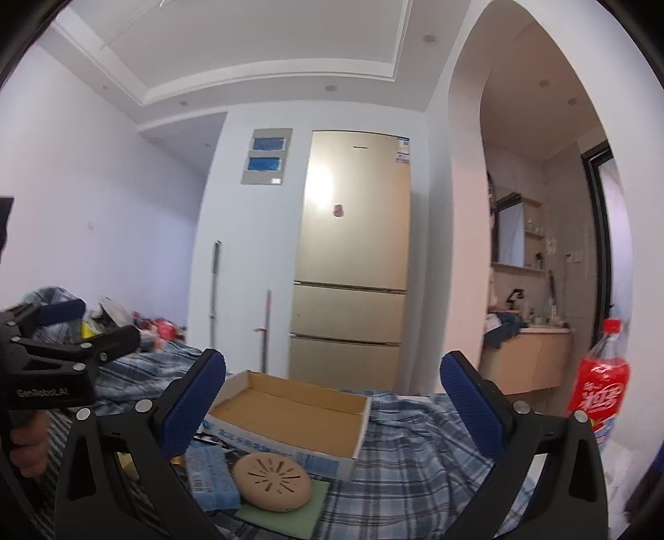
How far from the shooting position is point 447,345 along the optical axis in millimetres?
1188

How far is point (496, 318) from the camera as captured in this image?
117.6 cm

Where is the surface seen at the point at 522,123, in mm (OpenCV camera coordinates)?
(1444, -1160, 1241)

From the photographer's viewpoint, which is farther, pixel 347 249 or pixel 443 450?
pixel 347 249

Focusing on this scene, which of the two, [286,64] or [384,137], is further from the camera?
[286,64]

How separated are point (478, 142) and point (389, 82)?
2.623 feet

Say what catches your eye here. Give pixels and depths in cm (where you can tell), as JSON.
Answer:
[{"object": "blue plaid shirt", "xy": [419, 457], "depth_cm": 27.0}, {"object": "red soda bottle", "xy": [598, 391]}, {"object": "tan round perforated case", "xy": [272, 486], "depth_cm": 17.5}, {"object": "empty shallow cardboard box", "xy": [291, 411], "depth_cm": 38.4}, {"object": "blue tissue pack", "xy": [210, 474], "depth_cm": 15.5}]

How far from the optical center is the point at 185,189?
307.8 centimetres

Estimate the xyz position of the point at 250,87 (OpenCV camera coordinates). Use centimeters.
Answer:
(-65.0, -154.3, 157.2)

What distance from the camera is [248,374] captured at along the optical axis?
1.469ft

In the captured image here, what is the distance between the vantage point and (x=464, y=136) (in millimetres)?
1222

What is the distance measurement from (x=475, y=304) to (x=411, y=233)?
0.691 meters

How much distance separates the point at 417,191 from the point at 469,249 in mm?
687

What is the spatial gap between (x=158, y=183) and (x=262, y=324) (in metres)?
2.446

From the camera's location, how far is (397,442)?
30.9 cm

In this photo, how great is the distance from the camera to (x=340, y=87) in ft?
5.168

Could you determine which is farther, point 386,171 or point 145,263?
point 145,263

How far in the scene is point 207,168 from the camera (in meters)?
3.136
